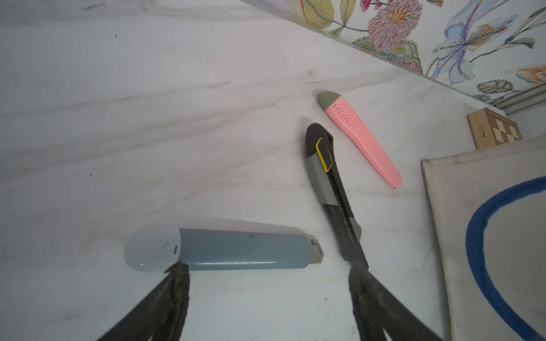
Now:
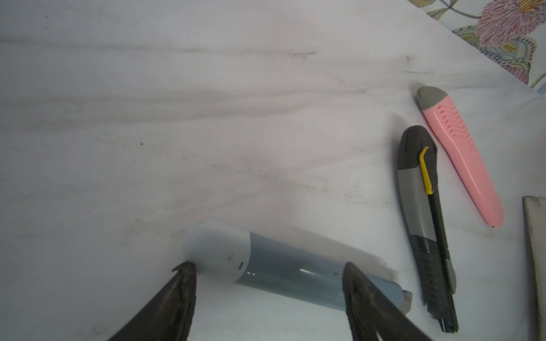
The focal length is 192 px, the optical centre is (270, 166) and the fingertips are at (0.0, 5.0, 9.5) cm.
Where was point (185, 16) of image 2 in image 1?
[116, 74]
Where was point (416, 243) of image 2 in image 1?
[326, 211]
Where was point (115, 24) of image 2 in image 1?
[59, 90]
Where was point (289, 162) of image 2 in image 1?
[215, 168]
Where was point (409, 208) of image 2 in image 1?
[316, 185]
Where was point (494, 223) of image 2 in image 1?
[395, 185]
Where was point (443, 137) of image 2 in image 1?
[343, 127]
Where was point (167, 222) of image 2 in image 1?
[117, 229]
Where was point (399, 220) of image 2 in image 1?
[314, 196]
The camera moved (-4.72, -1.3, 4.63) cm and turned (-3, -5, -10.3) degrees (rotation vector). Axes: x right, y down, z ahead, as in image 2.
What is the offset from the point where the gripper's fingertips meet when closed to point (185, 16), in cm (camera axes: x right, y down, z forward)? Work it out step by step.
Match in image 1: (116, 74)
Lens distortion: small
With the camera's turn undone = (116, 74) rotated by (3, 5, 10.3) degrees = (156, 43)
Shift in x = 156 − 185 = -29 px
Pixels from centre = 156 − 270 = -114 px
Depth = (focal length × move right − pixels from centre × move ahead) ÷ shift = (192 × (-4.72) − (-114) × 4.63) ÷ (-29) = (-906.24 − (-527.82)) ÷ (-29) = -378.42 ÷ (-29) = 13.0 cm
Right of the camera ≈ -5.8 cm
Down from the camera ≈ -9.6 cm
From the fingertips = (right, down, depth) − fingertips = (-5.8, -9.6, 13.0) − (0.0, 5.0, 9.5) = (-5.8, -14.6, 3.5) cm
Between the fingers? no
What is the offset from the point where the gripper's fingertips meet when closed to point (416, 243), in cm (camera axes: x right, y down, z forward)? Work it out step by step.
Match in image 1: (326, 211)
Lens distortion: small
With the camera's turn undone = (326, 211) rotated by (3, 5, 10.3) degrees = (335, 213)
Shift in x = 335 − 416 = -81 px
Pixels from centre = 335 − 270 = 65 px
Depth = (focal length × move right − pixels from centre × move ahead) ÷ shift = (192 × (-4.72) − 65 × 4.63) ÷ (-81) = (-906.24 − 300.95) ÷ (-81) = -1207.19 ÷ (-81) = 14.9 cm
Right of the camera ≈ 11.4 cm
Down from the camera ≈ 5.7 cm
From the fingertips = (right, down, depth) − fingertips = (11.4, 5.7, 14.9) − (0.0, 5.0, 9.5) = (11.4, 0.7, 5.4) cm
Between the fingers? no
